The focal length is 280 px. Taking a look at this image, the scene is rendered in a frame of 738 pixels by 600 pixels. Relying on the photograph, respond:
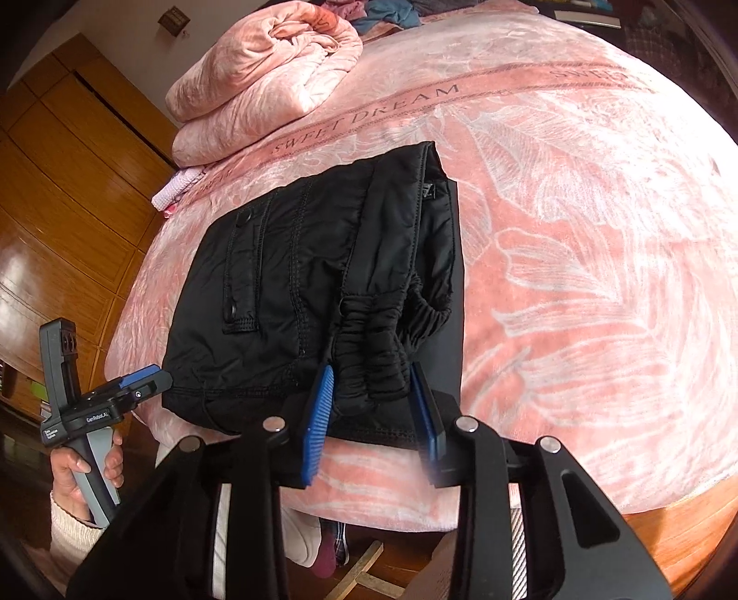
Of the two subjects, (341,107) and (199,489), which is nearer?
(199,489)

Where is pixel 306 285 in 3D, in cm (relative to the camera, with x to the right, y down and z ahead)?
(-3.9, -1.1, 16.9)

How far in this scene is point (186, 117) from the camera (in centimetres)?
66.1

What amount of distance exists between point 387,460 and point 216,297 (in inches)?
7.36

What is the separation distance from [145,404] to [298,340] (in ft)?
1.36

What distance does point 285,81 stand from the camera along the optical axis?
1.743 feet

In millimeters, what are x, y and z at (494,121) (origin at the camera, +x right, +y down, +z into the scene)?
(155, -228, 276)

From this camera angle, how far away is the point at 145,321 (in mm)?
508

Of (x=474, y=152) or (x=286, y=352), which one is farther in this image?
(x=474, y=152)

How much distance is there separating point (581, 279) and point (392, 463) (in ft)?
0.60

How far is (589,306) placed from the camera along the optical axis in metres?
0.15

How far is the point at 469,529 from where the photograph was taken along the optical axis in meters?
0.04

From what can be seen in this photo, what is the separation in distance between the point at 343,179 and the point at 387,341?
12.5 cm

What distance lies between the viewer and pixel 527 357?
16.0 centimetres

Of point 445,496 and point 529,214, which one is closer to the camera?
point 445,496

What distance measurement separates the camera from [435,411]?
0.08 metres

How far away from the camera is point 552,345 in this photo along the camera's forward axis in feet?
0.51

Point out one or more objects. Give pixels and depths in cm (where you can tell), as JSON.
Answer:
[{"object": "folded pink quilt", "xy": [263, 79], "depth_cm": 53.7}, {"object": "wooden wardrobe", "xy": [60, 194]}, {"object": "gathered elastic waistband", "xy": [373, 350], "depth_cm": 13.2}]
